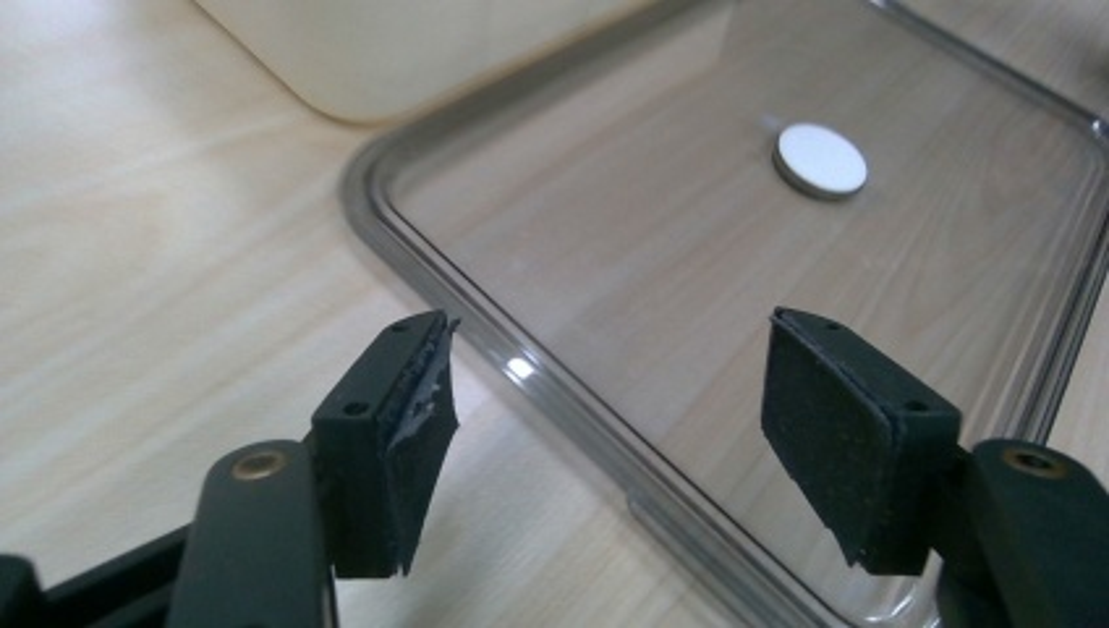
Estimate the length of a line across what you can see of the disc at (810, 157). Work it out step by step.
True size ≈ 3.8 cm
Edges: (774, 139), (865, 185)
Size in the image = √((865 - 774)² + (185 - 139)²) = 102 px
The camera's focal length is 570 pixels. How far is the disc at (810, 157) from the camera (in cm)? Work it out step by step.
Distance from the camera = focal length · true size / size in the image = 570 · 3.8 / 102 = 21.2 cm
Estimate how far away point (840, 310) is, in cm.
18.5
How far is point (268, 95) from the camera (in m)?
0.19
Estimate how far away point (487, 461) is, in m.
0.14
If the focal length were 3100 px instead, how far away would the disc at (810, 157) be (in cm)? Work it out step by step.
Distance from the camera = focal length · true size / size in the image = 3100 · 3.8 / 102 = 115.5 cm
